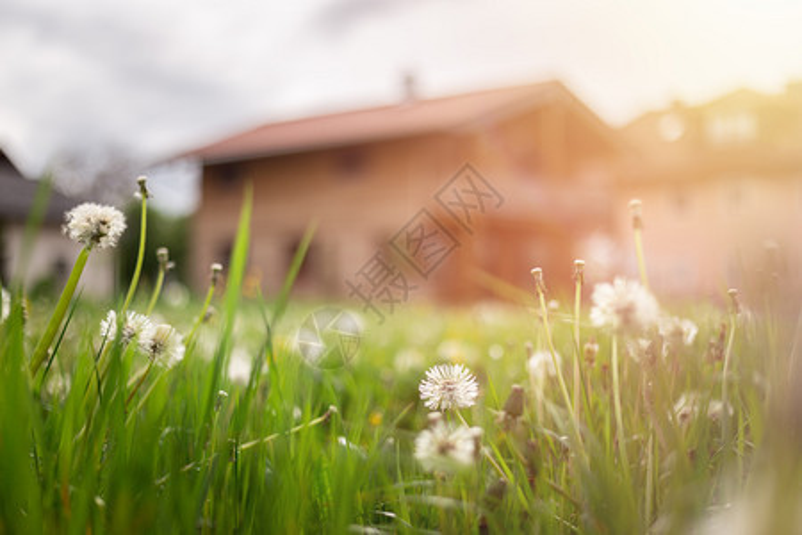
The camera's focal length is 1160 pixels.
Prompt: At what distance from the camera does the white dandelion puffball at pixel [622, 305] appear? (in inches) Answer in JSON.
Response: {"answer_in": 31.1}

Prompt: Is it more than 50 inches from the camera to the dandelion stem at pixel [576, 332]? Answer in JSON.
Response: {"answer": false}

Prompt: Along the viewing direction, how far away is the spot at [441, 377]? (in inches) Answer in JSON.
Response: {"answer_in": 31.9}

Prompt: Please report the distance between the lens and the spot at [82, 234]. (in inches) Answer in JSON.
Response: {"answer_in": 32.4}

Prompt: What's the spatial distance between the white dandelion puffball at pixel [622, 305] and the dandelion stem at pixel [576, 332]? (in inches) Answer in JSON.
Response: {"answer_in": 1.6}

